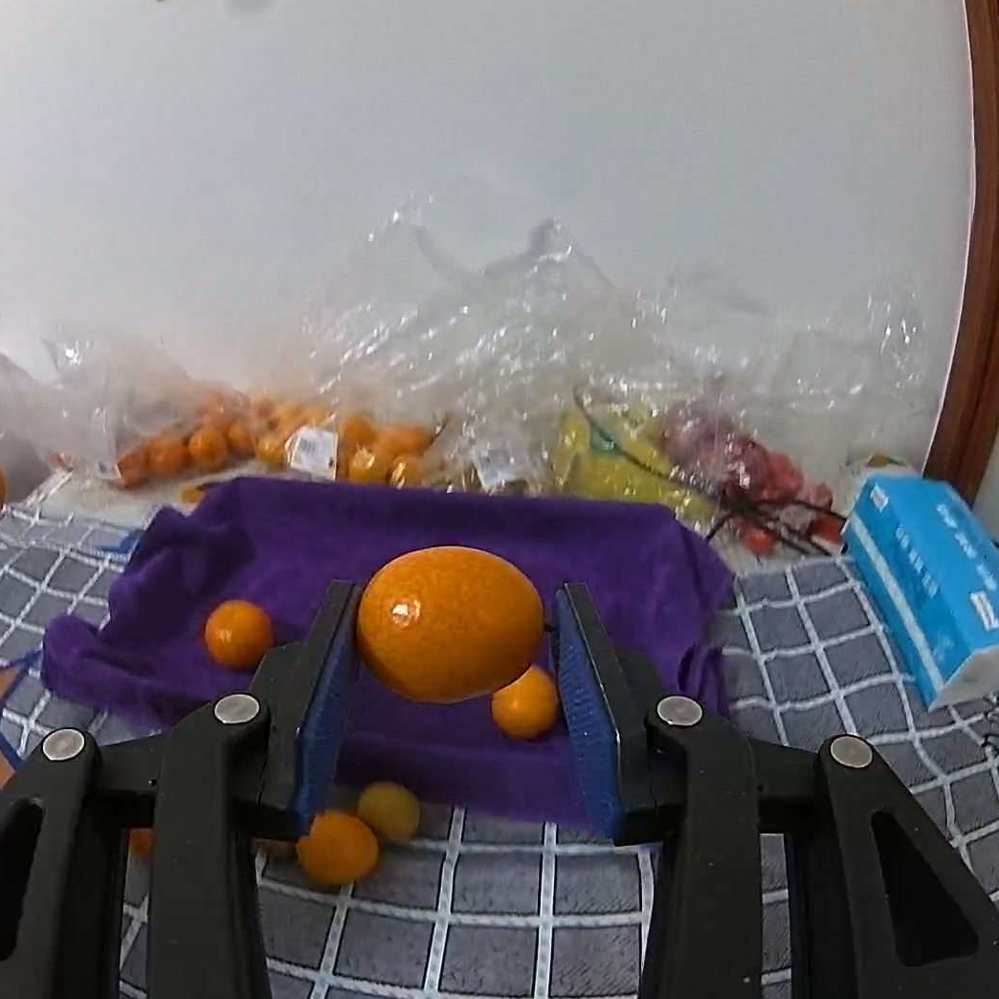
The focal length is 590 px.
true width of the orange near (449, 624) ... 0.035 m.
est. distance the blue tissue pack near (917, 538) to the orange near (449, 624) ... 0.330 m.
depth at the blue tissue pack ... 0.275 m.
